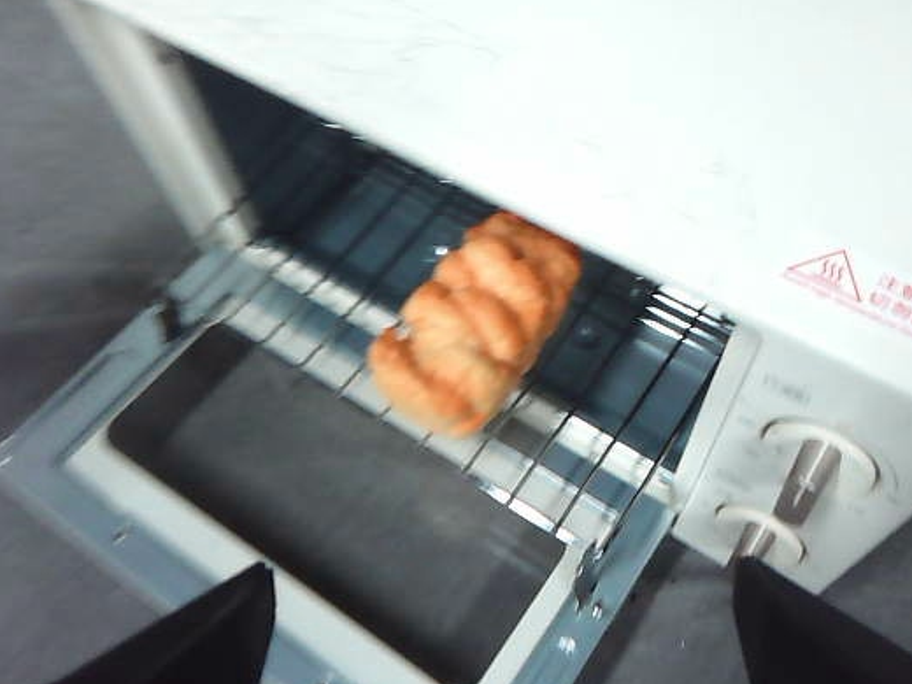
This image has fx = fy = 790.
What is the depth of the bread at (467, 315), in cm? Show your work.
True size ≈ 5.4 cm
Endpoints: (424, 283), (531, 362)
Size in the image = √((531 − 424)² + (362 − 283)²) = 133 px
Distance from the camera = focal length × true size ÷ size in the image = 790 × 5.4 ÷ 133 = 32.1 cm
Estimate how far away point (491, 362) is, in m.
0.308
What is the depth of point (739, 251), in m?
0.225
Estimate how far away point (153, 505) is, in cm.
37.1
